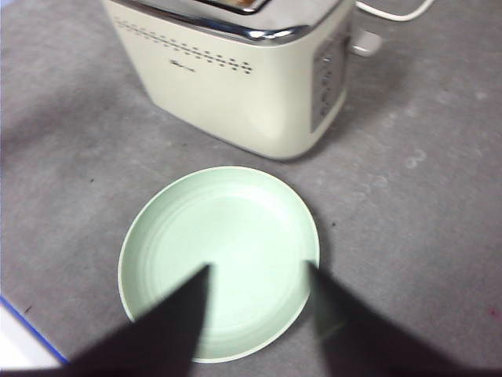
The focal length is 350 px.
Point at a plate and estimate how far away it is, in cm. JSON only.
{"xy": [236, 219], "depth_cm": 38.8}
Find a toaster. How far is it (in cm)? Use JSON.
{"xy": [249, 71], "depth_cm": 30.5}
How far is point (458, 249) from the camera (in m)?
0.347
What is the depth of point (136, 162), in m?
0.450
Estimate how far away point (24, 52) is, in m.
0.607
